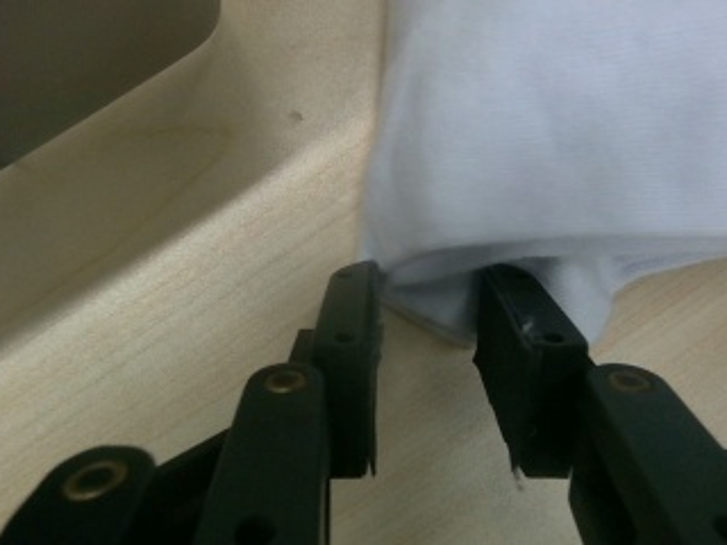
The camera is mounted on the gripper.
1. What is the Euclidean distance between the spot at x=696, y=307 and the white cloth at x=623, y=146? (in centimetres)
7.5 centimetres
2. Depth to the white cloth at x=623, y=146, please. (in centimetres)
Roughly 6.8 centimetres.
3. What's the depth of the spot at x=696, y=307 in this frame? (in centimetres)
The depth is 12.0 centimetres.
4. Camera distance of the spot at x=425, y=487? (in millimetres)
The depth is 114 millimetres.
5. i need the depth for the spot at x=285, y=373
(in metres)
Depth: 0.069 metres.
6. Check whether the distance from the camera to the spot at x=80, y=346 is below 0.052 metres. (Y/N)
N
